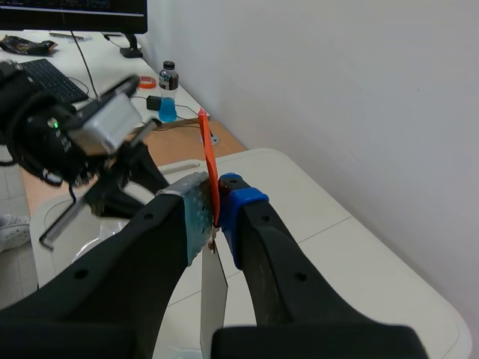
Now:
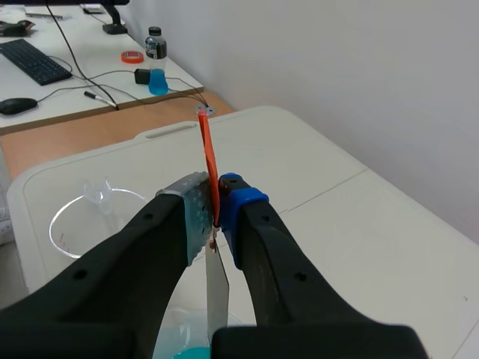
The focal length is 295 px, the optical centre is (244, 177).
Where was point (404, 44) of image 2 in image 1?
[392, 107]
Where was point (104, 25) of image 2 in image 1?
[121, 49]
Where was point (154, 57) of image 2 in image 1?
[166, 88]
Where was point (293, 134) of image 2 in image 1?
[287, 179]
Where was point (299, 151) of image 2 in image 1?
[291, 196]
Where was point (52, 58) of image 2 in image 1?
[70, 79]
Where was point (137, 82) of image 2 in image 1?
[148, 108]
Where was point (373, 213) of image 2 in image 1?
[353, 261]
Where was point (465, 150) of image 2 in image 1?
[441, 207]
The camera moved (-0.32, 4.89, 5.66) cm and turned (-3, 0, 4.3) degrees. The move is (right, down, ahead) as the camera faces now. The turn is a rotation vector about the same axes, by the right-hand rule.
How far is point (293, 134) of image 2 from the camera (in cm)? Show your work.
In image 1: (287, 179)
Lens distortion: small
With the camera's turn undone = (287, 179) rotated by (3, 0, -4.3) degrees = (287, 160)
Parallax in y = 160 - 134 = 26 px
Pixels from centre = 160 - 177 = -17 px
Depth = (focal length * move down - pixels from centre * move ahead) / parallax = (295 * 4.89 - (-17) * 5.66) / 26 = (1442.55 - (-96.22)) / 26 = 1538.77 / 26 = 59.2 cm
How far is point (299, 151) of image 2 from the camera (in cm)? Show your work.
In image 1: (291, 196)
Lens distortion: small
With the camera's turn undone = (291, 196) rotated by (3, 0, -4.3) degrees = (292, 177)
Parallax in y = 177 - 151 = 26 px
Pixels from centre = 177 - 177 = 0 px
Depth = (focal length * move down - pixels from centre * move ahead) / parallax = (295 * 4.89 - 0 * 5.66) / 26 = (1442.55 - 0) / 26 = 1442.55 / 26 = 55.5 cm
